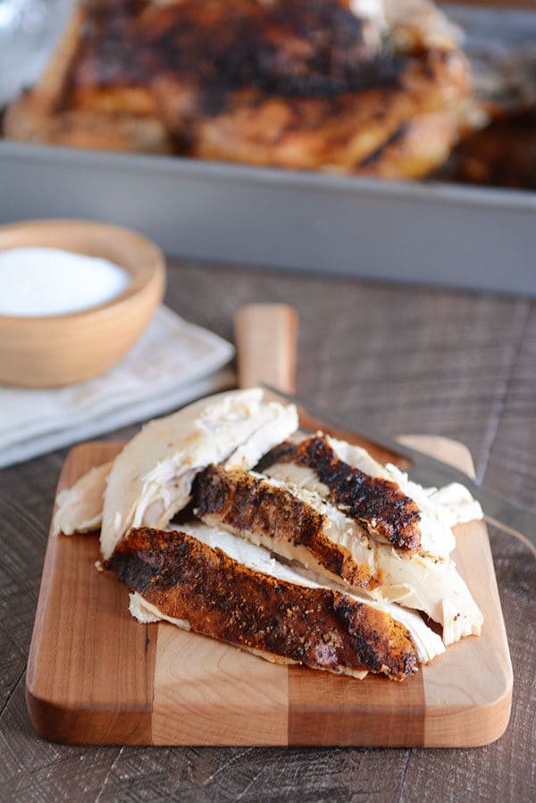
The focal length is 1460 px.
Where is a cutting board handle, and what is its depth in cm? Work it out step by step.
Location: (266, 345)
Edges: (263, 304), (270, 384)
Span in the image = sqrt((270 - 263)^2 + (384 - 304)^2) = 80 px
Actual span: about 4.3 cm
Depth = focal length * actual span / span in the image = 1460 * 4.3 / 80 = 78.5 cm
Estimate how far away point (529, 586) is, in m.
0.631
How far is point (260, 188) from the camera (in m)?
0.882
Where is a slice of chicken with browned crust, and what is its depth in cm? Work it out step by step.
Location: (260, 606)
Edges: (113, 555), (439, 651)
Span in the image = sqrt((439 - 113)^2 + (651 - 555)^2) = 340 px
Actual span: about 12.9 cm
Depth = focal length * actual span / span in the image = 1460 * 12.9 / 340 = 55.4 cm
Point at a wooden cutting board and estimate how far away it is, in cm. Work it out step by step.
Location: (234, 682)
Edges: (30, 654), (509, 682)
Span in the image = sqrt((509 - 30)^2 + (682 - 654)^2) = 480 px
Actual span: about 17.8 cm
Depth = focal length * actual span / span in the image = 1460 * 17.8 / 480 = 54.1 cm
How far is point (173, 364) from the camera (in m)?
0.788
